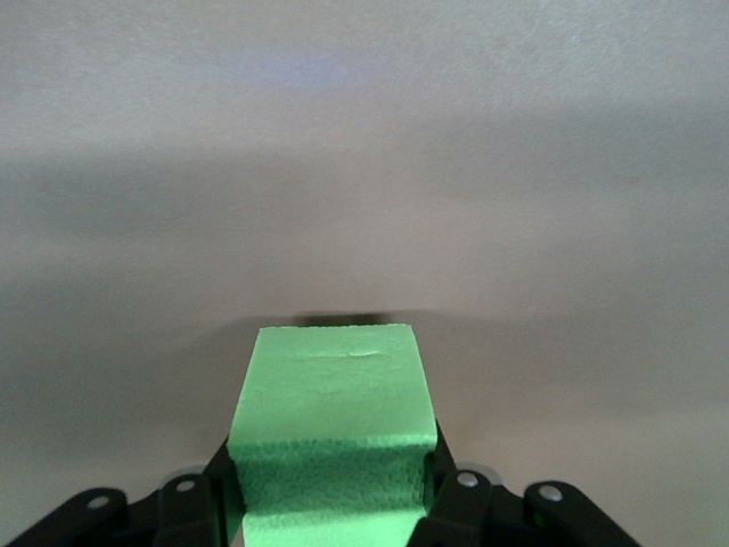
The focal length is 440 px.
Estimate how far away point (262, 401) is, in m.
0.131
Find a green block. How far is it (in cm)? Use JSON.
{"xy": [333, 432], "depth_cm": 12.1}
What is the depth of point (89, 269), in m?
0.183
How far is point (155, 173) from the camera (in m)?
0.168
